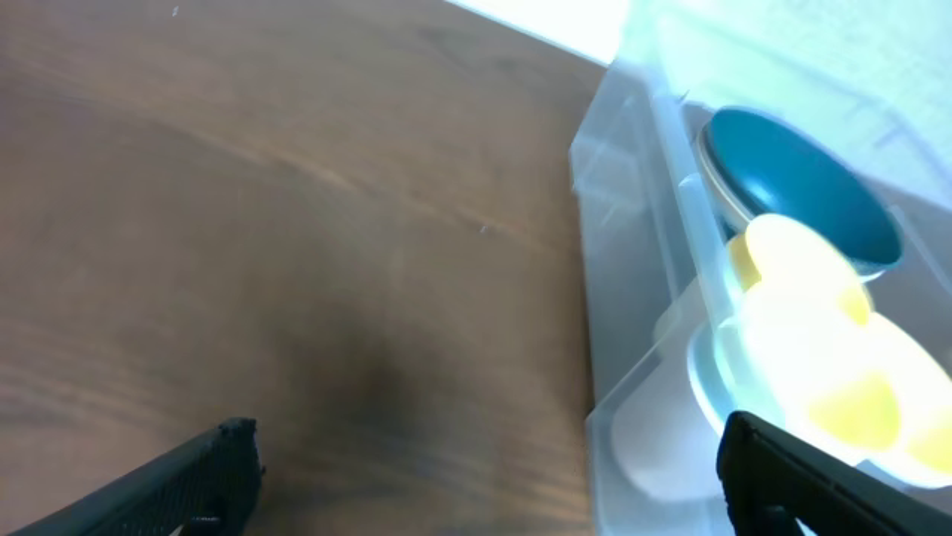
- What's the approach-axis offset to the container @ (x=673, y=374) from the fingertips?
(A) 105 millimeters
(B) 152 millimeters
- A
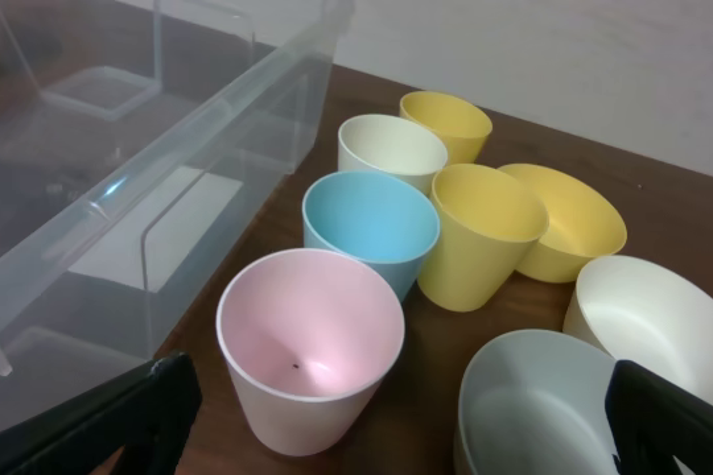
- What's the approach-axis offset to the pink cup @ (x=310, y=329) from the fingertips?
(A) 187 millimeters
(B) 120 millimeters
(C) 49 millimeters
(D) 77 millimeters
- B
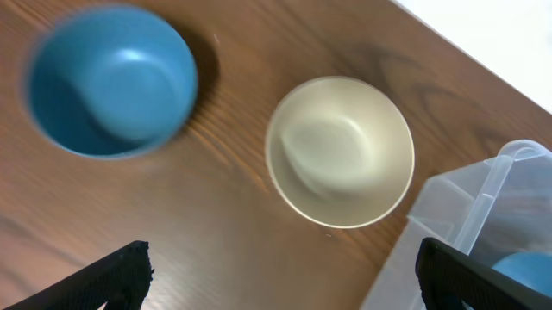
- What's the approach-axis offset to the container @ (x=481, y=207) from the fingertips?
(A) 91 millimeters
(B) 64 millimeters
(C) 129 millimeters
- C
